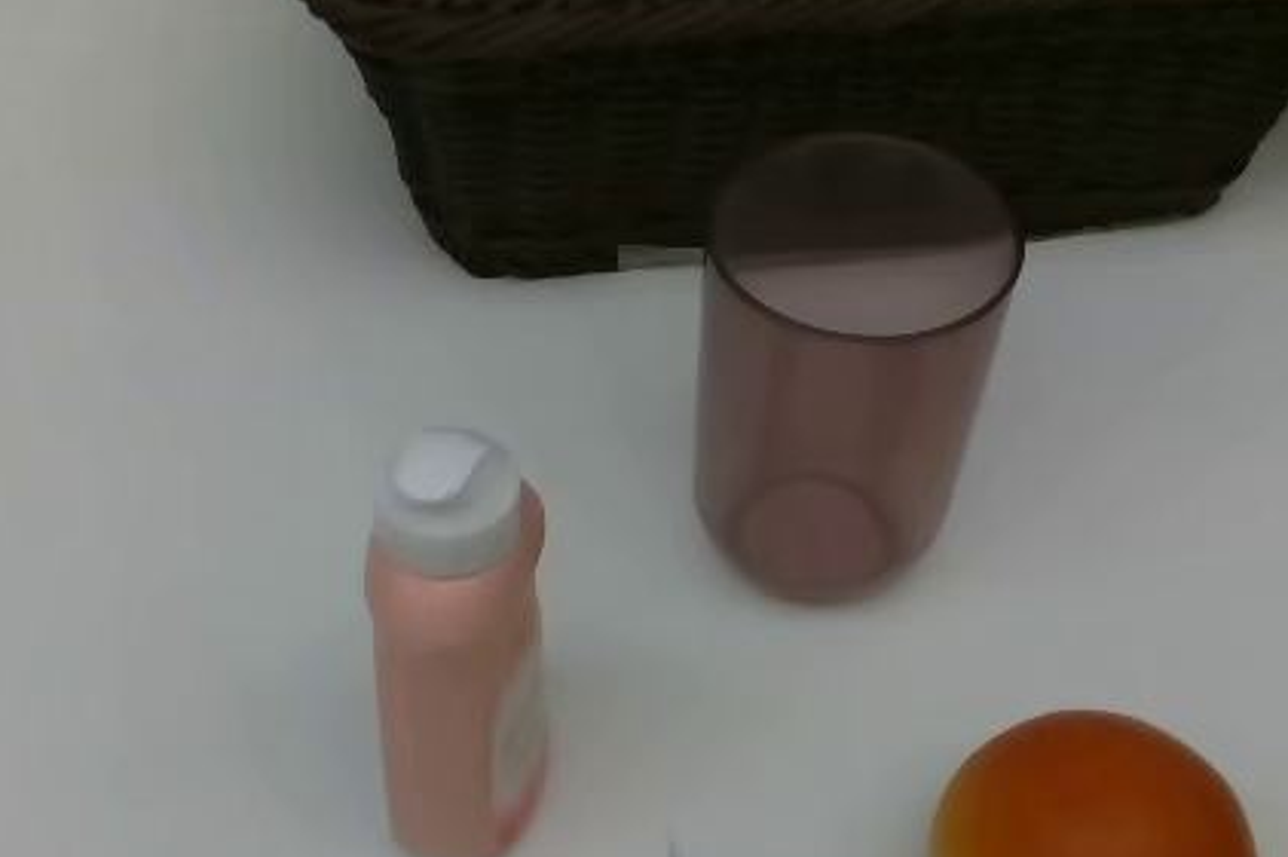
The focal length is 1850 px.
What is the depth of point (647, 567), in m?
0.472
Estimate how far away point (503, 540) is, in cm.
33.9
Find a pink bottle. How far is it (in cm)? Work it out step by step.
Position in the image: (460, 659)
Opposite edges: (373, 651), (541, 646)
Apparent size = √((541 − 373)² + (651 − 646)²) = 168 px
True size ≈ 3.5 cm
Depth = focal length × true size / apparent size = 1850 × 3.5 / 168 = 38.5 cm
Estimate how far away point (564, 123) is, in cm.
48.1
